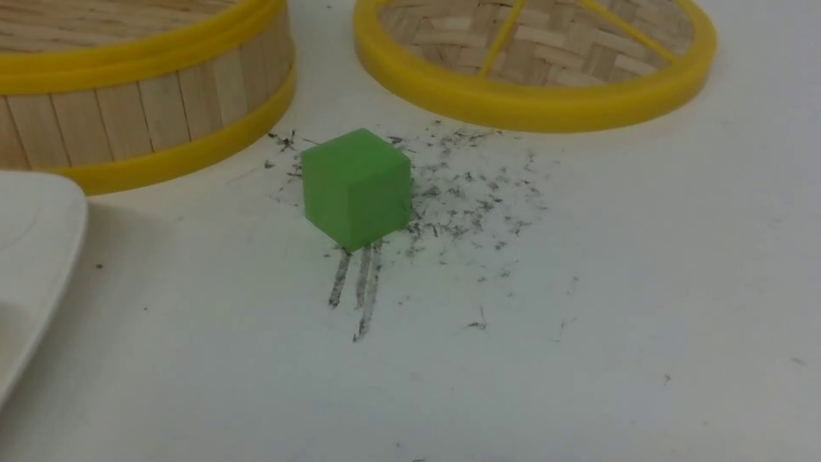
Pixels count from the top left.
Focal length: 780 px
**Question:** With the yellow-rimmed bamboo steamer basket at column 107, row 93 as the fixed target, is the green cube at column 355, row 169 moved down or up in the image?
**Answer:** Up

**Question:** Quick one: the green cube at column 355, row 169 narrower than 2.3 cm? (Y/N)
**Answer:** N

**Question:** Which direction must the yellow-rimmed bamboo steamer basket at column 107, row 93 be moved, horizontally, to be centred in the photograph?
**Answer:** Right

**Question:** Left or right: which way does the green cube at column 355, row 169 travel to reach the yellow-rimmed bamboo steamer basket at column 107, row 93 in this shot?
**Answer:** Left

